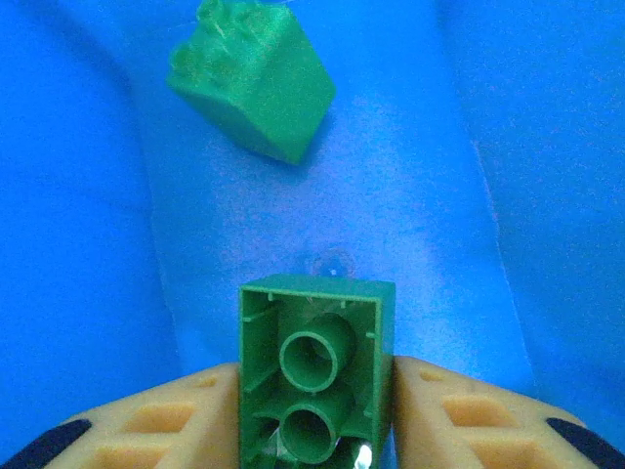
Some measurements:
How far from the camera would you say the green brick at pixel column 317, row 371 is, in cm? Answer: ~9 centimeters
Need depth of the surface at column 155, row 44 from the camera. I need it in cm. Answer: ~15 centimeters
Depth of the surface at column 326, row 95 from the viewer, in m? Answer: ~0.14 meters
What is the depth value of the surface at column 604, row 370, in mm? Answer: ~96 millimeters
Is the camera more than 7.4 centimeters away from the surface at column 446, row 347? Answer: yes
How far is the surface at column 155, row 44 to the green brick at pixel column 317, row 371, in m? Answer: ~0.14 meters
